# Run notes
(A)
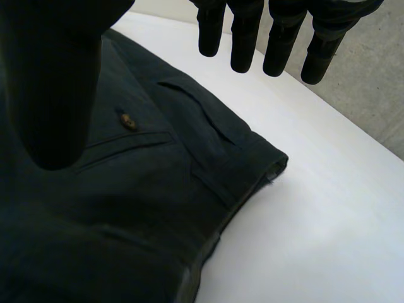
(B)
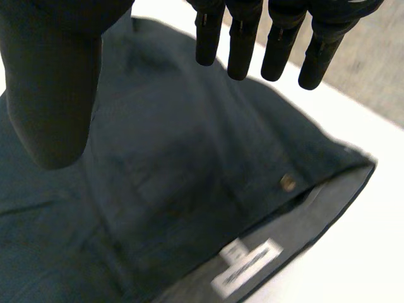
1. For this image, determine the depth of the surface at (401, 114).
approximately 558 millimeters
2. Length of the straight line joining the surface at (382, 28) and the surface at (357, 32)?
approximately 47 millimeters
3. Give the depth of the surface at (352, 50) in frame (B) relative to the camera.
approximately 584 millimeters
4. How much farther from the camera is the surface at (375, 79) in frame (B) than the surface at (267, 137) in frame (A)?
183 millimeters
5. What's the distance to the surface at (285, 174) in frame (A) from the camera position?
approximately 327 millimeters
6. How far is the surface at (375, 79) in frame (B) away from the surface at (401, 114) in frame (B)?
approximately 98 millimeters
